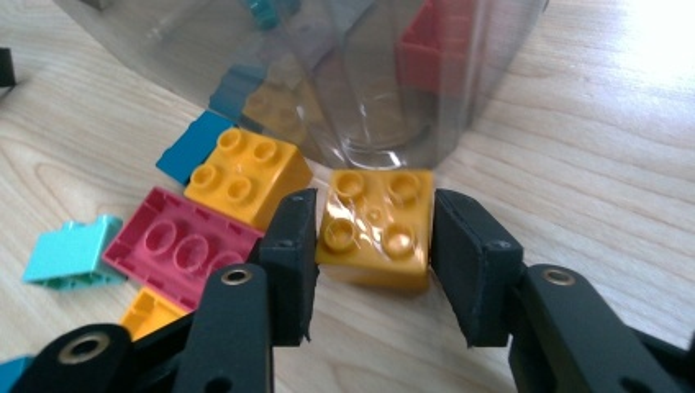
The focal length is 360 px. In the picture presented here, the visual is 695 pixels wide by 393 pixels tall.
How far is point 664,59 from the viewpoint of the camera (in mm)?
128

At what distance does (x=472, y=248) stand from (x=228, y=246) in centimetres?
8.4

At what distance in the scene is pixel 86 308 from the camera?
5.26 inches

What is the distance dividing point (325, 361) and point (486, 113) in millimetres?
103

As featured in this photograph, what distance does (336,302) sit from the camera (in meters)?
0.113

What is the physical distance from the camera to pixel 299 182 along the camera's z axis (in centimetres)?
13.1

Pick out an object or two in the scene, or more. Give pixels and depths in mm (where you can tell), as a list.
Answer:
- wooden table [590, 164]: 115 mm
- clear bin [345, 74]
- four-stud brick [376, 230]: 85 mm

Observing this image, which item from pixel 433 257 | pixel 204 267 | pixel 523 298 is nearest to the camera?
pixel 523 298

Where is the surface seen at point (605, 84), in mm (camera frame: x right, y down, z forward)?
(94, -41, 128)

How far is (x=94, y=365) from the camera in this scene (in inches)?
1.95

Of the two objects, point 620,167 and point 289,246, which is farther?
point 620,167

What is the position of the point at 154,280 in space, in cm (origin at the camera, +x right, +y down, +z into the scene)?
(-6.4, 2.8, 11.8)

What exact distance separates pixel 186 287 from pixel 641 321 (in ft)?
0.435

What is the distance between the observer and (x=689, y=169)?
107 millimetres

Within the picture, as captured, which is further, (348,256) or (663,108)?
(663,108)

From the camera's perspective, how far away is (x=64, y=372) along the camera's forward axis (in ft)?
0.159

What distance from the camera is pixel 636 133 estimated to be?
0.117m

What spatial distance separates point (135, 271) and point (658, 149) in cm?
17.9
